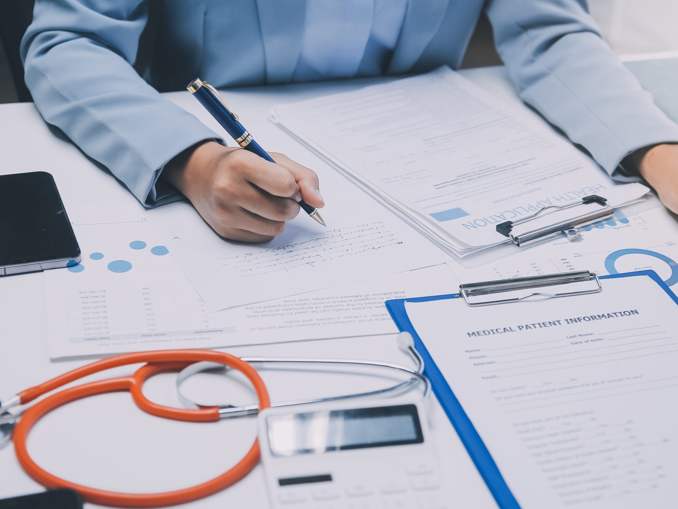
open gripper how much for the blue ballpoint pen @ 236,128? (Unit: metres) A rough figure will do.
About 0.01 metres
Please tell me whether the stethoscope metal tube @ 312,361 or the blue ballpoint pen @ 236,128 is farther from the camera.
The blue ballpoint pen
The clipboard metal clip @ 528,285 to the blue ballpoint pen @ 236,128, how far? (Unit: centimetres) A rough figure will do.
About 23 centimetres
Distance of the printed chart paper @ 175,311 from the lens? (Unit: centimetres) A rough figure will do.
About 64 centimetres
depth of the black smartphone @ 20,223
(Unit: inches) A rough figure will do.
About 27 inches
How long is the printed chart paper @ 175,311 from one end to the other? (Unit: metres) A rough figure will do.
About 0.27 metres
